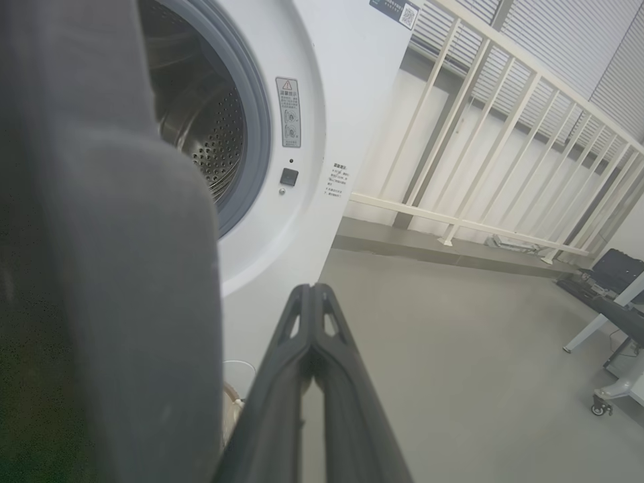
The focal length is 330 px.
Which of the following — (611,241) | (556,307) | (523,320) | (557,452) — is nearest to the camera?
(557,452)

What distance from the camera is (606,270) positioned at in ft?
6.915

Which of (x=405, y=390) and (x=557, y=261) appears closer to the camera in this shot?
(x=405, y=390)

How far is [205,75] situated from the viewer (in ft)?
1.228

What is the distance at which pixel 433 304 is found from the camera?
4.352ft

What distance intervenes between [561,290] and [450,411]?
69.59 inches

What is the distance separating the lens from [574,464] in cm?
78.1

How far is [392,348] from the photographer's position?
97.6 centimetres

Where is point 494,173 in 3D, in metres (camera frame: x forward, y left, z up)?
(1.749, -0.916, 0.356)

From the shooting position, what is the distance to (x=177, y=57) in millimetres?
355

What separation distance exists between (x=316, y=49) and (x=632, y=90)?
247.0 cm

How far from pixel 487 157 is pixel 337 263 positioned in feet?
3.223

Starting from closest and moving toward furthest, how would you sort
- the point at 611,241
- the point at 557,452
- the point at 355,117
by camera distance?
the point at 355,117 < the point at 557,452 < the point at 611,241

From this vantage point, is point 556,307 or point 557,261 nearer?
point 556,307

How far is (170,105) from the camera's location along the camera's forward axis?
0.388 metres

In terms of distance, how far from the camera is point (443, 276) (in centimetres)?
163.6

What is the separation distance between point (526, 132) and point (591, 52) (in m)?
0.521

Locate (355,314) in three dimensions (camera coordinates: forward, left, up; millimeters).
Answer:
(1074, -113, -242)

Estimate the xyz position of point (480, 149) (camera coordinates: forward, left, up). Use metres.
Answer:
(1.660, -0.796, 0.458)

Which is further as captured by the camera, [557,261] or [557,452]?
[557,261]

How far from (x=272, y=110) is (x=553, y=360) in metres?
1.413

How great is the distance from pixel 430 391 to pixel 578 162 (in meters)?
1.759

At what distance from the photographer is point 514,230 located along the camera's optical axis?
202.1 centimetres
